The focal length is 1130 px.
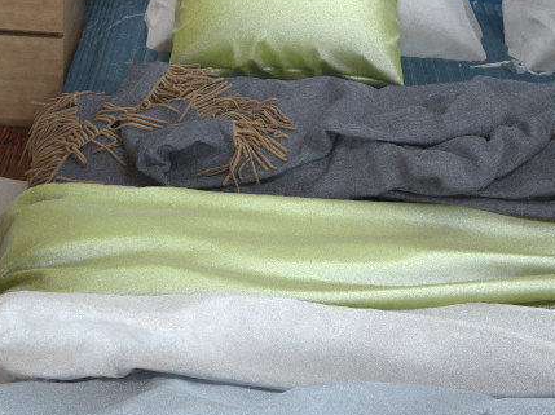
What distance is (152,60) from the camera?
2321 mm

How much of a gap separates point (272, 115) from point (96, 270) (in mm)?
509

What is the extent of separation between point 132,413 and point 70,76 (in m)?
1.13

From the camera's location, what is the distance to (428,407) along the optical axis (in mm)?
1540

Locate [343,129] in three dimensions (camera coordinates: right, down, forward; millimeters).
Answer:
(110, -127, 1900)

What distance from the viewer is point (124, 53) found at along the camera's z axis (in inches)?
92.4

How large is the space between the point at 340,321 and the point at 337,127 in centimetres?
39

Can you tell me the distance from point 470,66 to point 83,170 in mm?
878

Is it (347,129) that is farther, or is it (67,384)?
(347,129)

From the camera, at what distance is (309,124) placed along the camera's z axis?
2.00 m

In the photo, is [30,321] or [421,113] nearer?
[30,321]

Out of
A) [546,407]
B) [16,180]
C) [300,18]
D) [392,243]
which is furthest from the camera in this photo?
[16,180]

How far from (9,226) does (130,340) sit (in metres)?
0.37

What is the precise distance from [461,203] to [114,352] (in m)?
0.62

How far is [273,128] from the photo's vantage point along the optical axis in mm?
1995

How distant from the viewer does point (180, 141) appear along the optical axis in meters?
1.92

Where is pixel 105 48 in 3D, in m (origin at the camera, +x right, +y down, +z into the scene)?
(-0.37, -0.33, 2.40)

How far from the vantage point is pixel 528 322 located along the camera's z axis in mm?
1673

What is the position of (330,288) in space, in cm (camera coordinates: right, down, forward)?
(7, 11, 166)

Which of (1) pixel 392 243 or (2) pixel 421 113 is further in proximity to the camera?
(2) pixel 421 113

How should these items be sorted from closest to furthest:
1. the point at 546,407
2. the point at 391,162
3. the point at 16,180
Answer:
the point at 546,407 → the point at 391,162 → the point at 16,180

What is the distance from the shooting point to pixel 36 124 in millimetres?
2134

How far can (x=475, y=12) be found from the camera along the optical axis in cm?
262
